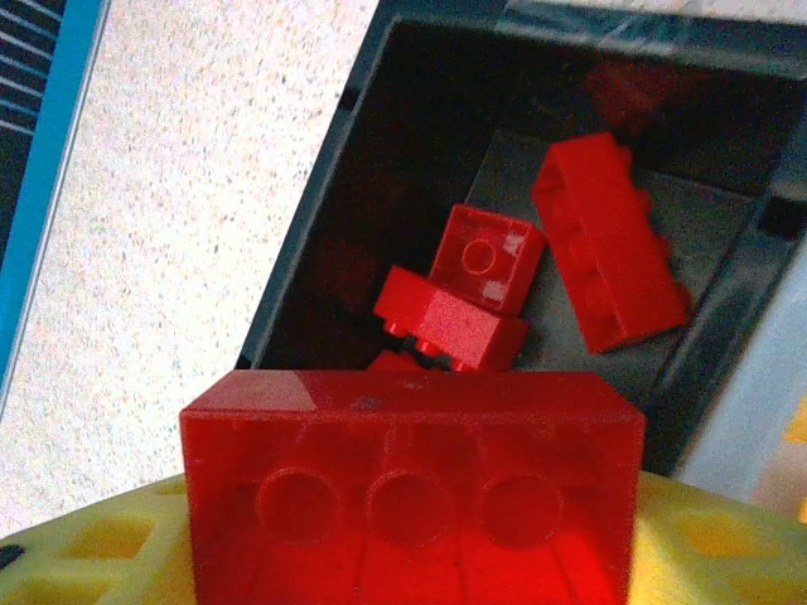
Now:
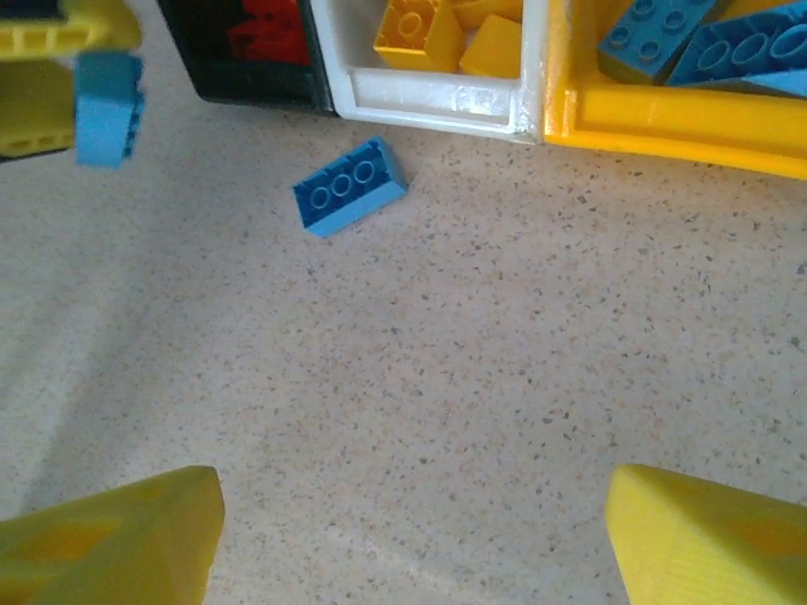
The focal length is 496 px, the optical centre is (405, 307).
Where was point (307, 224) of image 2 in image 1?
out of view
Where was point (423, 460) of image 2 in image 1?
out of view
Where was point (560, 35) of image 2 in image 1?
out of view
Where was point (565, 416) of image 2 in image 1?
out of view
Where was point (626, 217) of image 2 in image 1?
out of view
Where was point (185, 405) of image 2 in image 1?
out of view
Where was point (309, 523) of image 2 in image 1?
out of view
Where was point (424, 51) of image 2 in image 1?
out of view
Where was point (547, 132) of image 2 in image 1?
out of view
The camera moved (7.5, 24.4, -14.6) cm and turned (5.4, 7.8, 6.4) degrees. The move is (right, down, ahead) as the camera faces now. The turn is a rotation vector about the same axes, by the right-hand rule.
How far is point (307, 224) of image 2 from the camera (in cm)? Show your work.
In image 1: out of view, so can't triangulate
Estimated depth ~ 29.6 cm
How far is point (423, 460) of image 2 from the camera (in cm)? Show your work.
In image 1: out of view, so can't triangulate
Estimated depth ~ 27.1 cm
